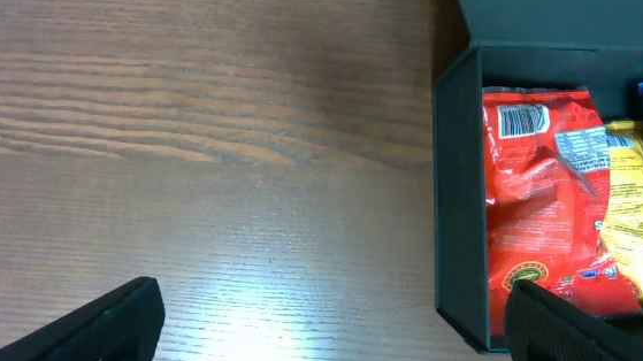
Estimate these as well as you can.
(1) Lateral shift needed to align the end effector with the yellow packet? In centimeters, please. Use a full sentence.
Solution: The left-right offset of the yellow packet with respect to the end effector is 20.6 centimeters right.
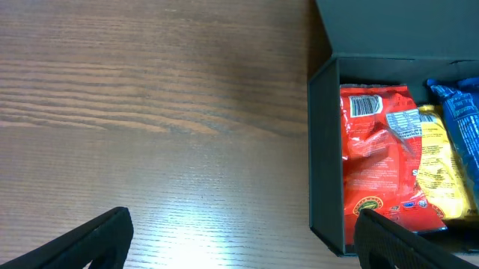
(2) Lateral shift needed to align the end effector with the yellow packet? In centimeters, please. Use a full sentence.
Solution: The left-right offset of the yellow packet with respect to the end effector is 21.0 centimeters right.
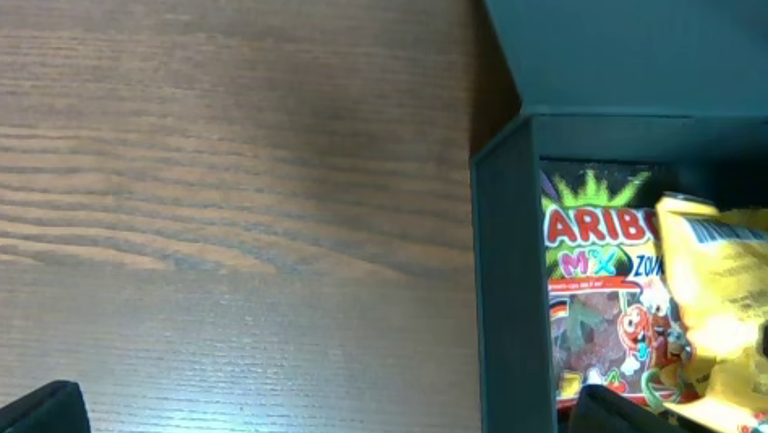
(3) Lateral shift needed to align the end effector with the yellow packet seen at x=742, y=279? In centimeters, please. Use a full sentence.
Solution: The left-right offset of the yellow packet with respect to the end effector is 21.4 centimeters right.
